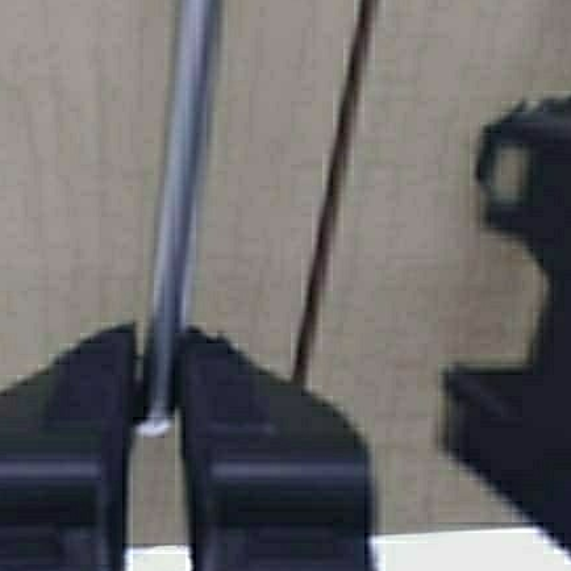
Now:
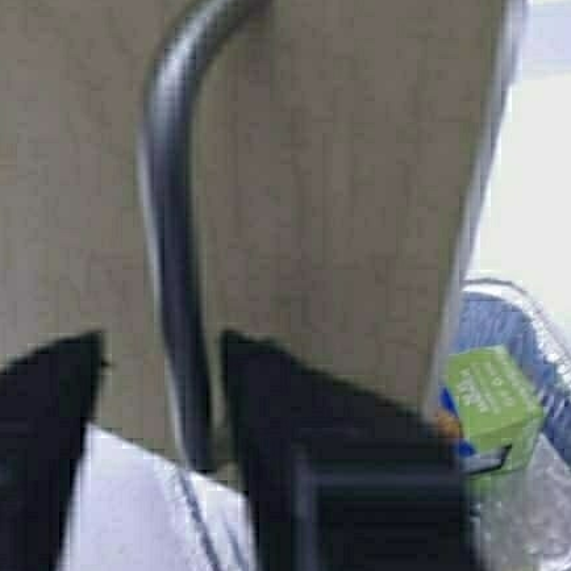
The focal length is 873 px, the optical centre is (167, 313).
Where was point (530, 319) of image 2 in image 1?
out of view
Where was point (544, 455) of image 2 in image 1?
out of view
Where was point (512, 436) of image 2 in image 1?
out of view
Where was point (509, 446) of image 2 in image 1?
out of view
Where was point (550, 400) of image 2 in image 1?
out of view
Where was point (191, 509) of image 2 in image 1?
out of view
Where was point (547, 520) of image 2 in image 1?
out of view
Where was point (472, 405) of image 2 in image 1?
out of view
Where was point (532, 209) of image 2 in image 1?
out of view
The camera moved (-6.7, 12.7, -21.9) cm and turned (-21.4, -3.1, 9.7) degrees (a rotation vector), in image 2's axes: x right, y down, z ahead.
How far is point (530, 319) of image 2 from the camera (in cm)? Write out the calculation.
Same point in image 1: out of view, so can't triangulate
Estimated depth ~ 59.1 cm
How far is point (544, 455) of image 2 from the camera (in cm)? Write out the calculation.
Same point in image 1: out of view, so can't triangulate
Estimated depth ~ 58.4 cm
